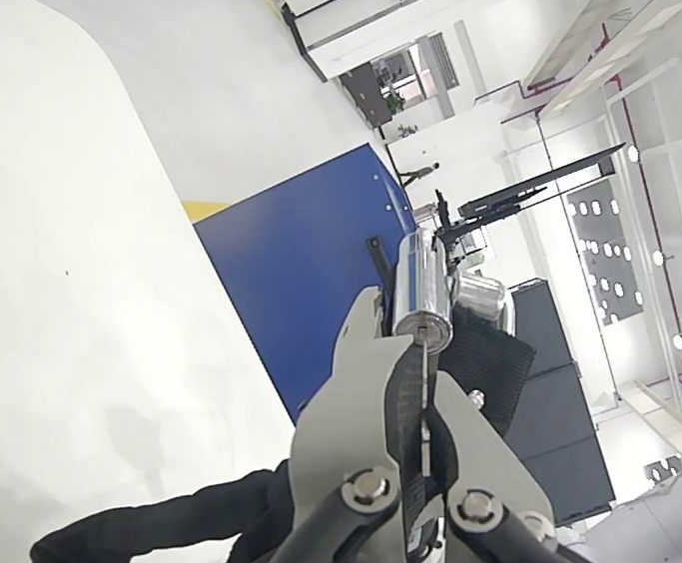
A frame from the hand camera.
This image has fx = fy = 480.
Tell me the distance between the spot at 516,20 and the thin flat metal key at 421,365. Use m. Just the number.
Answer:
8.0
Distance of the spot at 516,20 from the lens, in m? Just the number.
Answer:
6.9
is the camera less than 0.07 m away from the shiny chrome cylindrical lock at 425,288
Answer:
No
